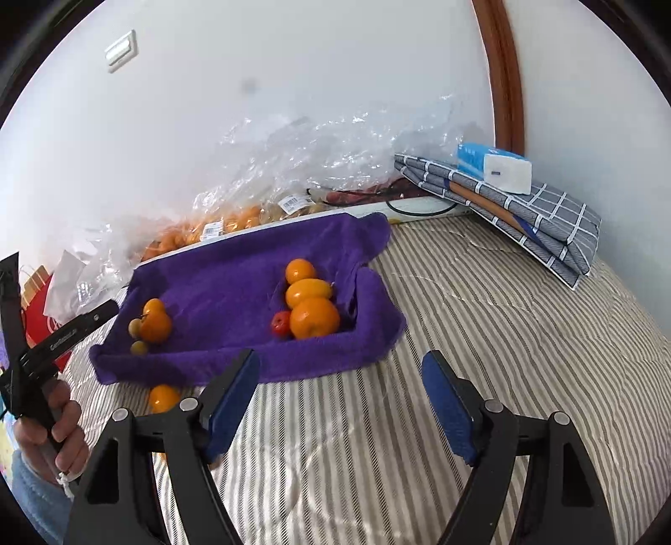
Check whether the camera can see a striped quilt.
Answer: yep
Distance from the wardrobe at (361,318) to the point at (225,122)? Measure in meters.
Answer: wardrobe not found
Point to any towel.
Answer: (235,268)
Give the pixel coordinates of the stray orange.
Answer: (164,397)
